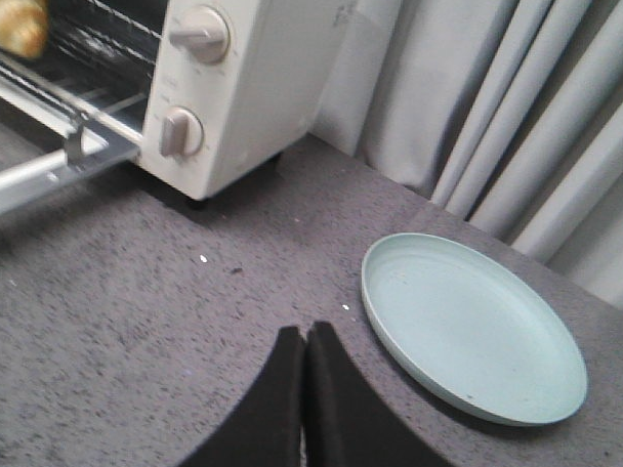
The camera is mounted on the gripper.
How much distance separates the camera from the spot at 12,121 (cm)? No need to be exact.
44
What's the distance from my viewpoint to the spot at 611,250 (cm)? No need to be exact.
61
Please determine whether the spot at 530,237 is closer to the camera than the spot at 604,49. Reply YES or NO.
NO
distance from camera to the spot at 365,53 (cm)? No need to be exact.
59
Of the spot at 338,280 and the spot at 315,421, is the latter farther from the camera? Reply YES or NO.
NO
